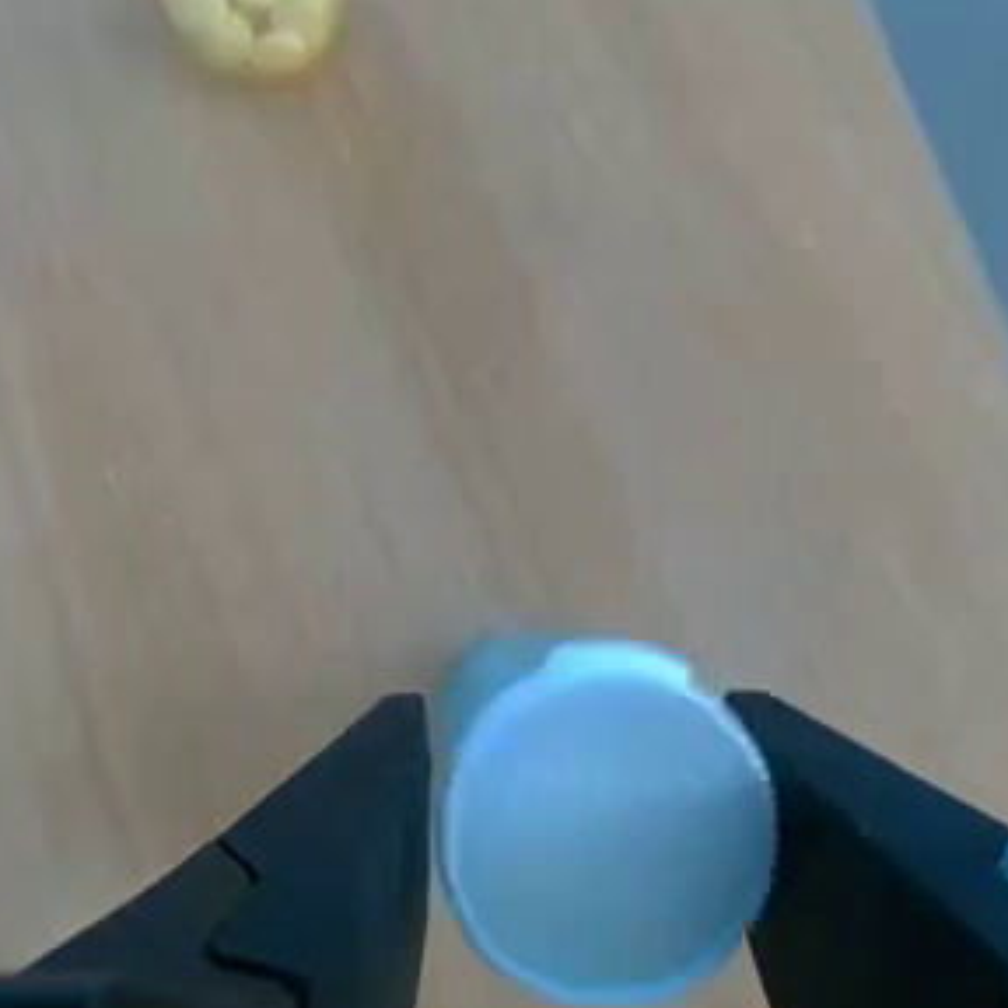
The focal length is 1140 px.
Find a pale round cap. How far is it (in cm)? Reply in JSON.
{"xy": [607, 813], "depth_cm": 8.7}
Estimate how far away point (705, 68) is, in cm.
15.0
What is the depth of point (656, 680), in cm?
8.7
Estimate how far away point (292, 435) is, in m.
0.14
